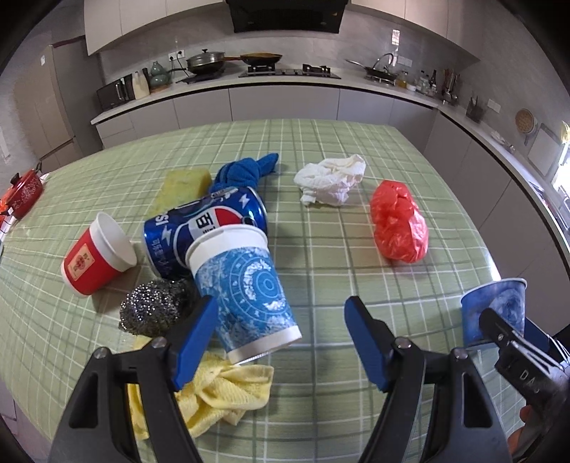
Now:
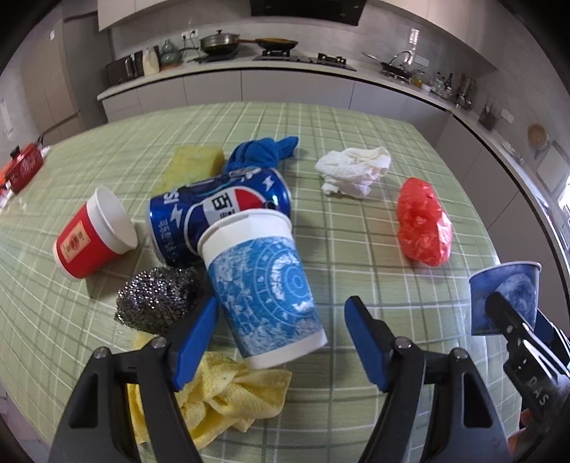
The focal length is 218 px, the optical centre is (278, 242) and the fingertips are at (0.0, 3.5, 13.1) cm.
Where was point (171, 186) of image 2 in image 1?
[163, 209]
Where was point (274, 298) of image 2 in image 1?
[247, 299]
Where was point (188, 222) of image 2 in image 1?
[176, 240]
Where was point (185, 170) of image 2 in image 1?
[175, 193]
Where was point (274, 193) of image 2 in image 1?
[249, 209]
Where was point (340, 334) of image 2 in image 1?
[320, 332]
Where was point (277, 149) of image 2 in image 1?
[256, 167]
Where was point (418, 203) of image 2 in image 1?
[387, 204]
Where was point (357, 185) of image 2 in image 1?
[334, 193]
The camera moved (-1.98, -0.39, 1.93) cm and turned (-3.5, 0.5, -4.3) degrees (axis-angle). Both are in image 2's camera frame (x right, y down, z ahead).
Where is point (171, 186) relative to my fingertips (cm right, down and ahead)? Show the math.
In image 1: (163, 209)
Lens distortion: too large to triangulate
Depth by eye: about 20.5 cm
Right of the camera: about -11.2 cm
Down from the camera: about -5.9 cm
Offset = (right, down, depth) - fingertips = (-11.2, -5.9, 20.5) - (0.0, 3.5, 13.1) = (-11.2, -9.4, 7.4) cm
Between the fingers? no
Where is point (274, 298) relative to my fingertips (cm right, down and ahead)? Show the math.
In image 1: (247, 299)
Lens distortion: small
Corrected for the turn = (247, 299) rotated by (3.5, -0.5, 4.3) degrees = (242, 283)
Disparity in x = 242 - 274 = -32 px
Pixels from centre = 242 - 278 = -36 px
Depth = (focal length * move right - pixels from centre * move ahead) / disparity = (218 * (-1.98) - (-36) * 1.93) / (-32) = (-431.64 - (-69.48)) / (-32) = -362.16 / (-32) = 11.3 cm
Right of the camera = (x - centre x) * depth / focal length = (274 - 278) * 11.3 / 218 = -0.2 cm
Down from the camera = (y - centre y) * depth / focal length = (298 - 242) * 11.3 / 218 = 2.9 cm
Offset = (right, down, depth) - fingertips = (-0.2, 2.9, 11.3) - (0.0, 3.5, 13.1) = (-0.2, -0.6, -1.8) cm
Between the fingers? yes
